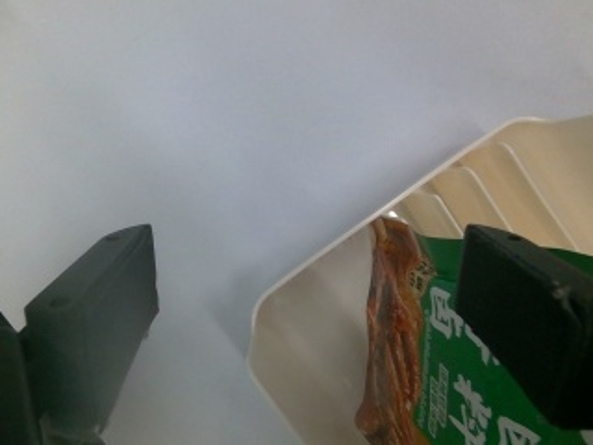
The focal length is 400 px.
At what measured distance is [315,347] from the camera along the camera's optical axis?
310mm

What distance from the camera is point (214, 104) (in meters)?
0.29

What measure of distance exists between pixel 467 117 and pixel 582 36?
0.319ft

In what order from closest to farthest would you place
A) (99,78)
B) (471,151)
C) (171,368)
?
(471,151)
(99,78)
(171,368)

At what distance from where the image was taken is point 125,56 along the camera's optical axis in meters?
0.29

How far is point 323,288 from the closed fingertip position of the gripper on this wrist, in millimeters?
199

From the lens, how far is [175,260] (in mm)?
304

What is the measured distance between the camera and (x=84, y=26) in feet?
0.93

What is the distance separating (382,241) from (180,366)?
0.18 m

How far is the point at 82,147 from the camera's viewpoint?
0.961 feet

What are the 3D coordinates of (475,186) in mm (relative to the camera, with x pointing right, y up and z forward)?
(119, 24, 276)

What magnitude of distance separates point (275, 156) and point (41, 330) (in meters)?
0.25

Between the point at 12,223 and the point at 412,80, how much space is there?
32.1 cm

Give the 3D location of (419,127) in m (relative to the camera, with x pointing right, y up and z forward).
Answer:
(0.089, 0.070, 0.299)

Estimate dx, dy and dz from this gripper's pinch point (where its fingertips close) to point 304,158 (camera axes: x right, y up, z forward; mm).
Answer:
(4, 54, 186)

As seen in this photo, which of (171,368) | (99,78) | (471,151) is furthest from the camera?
(171,368)

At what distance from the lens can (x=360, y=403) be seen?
0.31 m

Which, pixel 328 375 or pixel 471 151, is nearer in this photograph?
pixel 471 151

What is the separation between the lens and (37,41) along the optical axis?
28.4 centimetres

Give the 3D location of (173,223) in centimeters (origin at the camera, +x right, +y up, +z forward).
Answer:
(-9.4, -0.1, 30.1)

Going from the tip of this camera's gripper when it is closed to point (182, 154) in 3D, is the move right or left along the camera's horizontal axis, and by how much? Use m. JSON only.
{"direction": "left", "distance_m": 0.087}

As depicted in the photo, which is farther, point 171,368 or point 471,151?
point 171,368

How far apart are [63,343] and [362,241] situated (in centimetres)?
25.4

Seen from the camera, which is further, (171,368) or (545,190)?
(171,368)

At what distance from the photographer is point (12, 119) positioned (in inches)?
11.39

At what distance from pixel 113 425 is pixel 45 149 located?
0.23m

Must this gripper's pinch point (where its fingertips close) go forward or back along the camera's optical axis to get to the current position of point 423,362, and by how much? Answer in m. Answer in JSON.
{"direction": "forward", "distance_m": 0.095}
